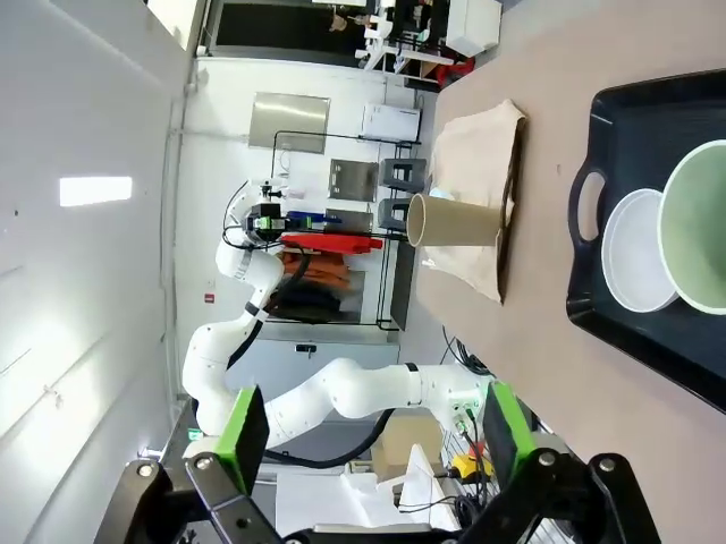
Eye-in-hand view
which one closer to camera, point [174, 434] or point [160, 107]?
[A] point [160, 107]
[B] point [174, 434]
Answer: [A] point [160, 107]
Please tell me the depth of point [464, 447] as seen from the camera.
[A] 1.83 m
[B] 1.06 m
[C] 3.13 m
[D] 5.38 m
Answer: [B] 1.06 m
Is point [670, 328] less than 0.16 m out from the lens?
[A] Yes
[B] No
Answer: [B] No
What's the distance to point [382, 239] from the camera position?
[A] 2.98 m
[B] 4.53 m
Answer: [B] 4.53 m
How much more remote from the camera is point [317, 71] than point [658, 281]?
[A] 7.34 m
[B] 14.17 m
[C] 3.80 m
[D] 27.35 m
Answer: [C] 3.80 m
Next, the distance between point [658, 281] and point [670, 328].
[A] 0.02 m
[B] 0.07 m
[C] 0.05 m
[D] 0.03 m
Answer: [B] 0.07 m
